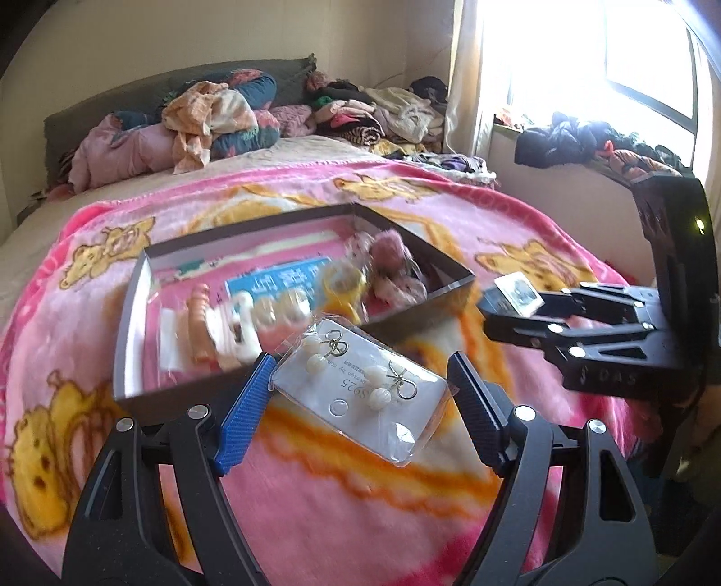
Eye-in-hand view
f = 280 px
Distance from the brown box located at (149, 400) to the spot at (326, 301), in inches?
6.1 in
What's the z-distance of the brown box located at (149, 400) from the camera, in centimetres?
11.8 cm
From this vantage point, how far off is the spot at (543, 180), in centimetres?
132.3 cm
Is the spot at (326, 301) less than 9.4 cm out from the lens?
no
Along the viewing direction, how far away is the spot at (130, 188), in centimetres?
70.1 cm
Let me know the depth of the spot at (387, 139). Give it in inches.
62.5 in
